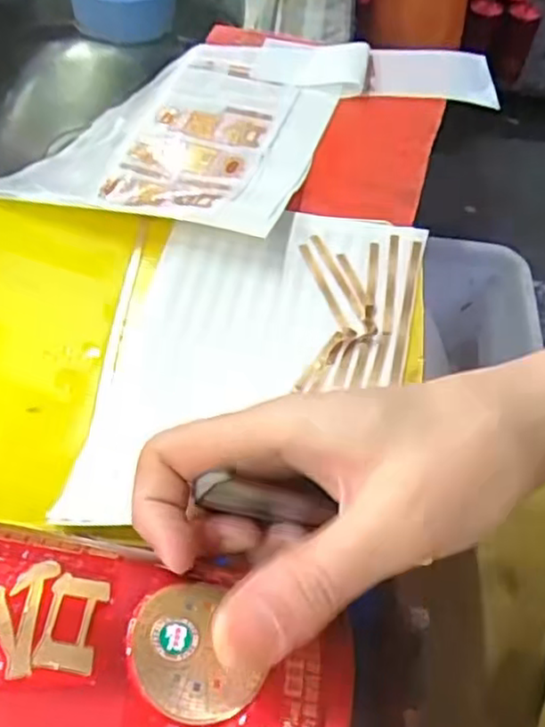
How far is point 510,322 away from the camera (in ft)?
4.110

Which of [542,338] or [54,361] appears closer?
[54,361]

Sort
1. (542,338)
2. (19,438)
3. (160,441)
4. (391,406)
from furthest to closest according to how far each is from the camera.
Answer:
(542,338) > (19,438) > (160,441) > (391,406)

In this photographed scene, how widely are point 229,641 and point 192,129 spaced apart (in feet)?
1.464

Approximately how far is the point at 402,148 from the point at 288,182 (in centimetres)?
10.1

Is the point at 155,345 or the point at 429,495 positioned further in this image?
the point at 155,345

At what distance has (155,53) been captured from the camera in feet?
2.447

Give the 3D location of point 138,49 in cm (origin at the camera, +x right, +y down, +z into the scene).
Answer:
(-14.3, -33.5, 74.4)

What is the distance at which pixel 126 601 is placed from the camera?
188mm

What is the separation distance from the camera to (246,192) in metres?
0.471

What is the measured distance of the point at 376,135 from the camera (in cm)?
53.8

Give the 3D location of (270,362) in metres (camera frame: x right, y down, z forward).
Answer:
(-0.002, -0.001, 0.571)

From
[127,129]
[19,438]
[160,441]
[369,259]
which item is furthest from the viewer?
[127,129]

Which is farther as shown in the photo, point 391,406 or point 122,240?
point 122,240

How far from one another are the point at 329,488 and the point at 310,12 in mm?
641

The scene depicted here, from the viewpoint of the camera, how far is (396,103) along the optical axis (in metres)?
0.576

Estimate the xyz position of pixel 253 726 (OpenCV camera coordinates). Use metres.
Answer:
(-0.005, 0.097, 0.177)

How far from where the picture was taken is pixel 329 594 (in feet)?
0.570

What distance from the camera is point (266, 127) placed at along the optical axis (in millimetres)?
533

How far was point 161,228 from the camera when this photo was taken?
17.47 inches

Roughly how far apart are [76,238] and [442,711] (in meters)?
0.356

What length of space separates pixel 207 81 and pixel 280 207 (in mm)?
190
